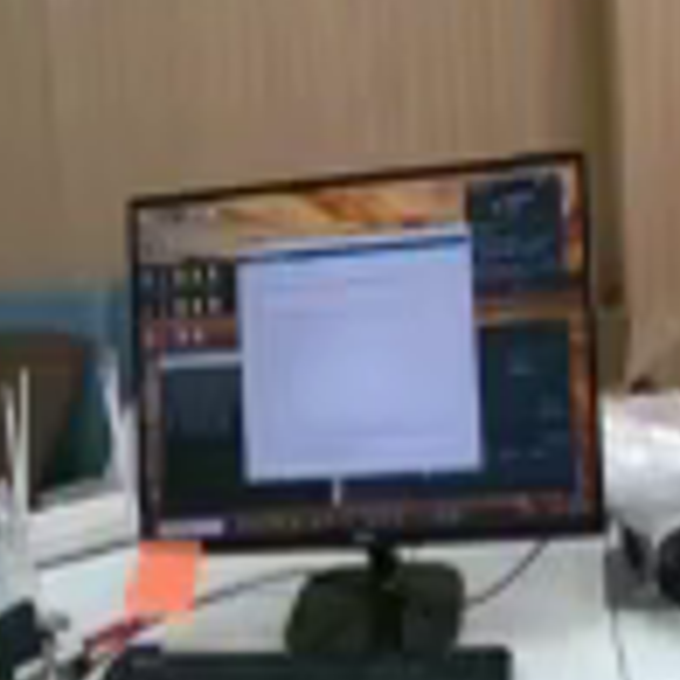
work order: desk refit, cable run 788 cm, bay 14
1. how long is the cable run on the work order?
the cable run is 788 cm.
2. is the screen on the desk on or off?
it's switched on.
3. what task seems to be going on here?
computer work at a desk
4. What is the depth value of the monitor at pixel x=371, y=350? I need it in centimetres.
109.1
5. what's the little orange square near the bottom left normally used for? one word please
notes
